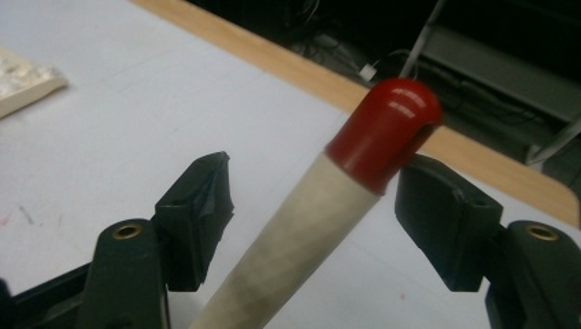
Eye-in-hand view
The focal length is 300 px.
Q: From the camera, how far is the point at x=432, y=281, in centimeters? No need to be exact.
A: 24
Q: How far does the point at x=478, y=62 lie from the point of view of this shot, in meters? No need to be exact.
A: 1.38
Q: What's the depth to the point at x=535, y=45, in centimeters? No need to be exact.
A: 123
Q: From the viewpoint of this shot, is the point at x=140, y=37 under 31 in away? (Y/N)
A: Y.
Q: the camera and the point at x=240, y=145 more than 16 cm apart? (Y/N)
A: Y.
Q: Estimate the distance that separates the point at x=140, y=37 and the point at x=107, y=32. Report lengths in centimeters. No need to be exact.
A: 4
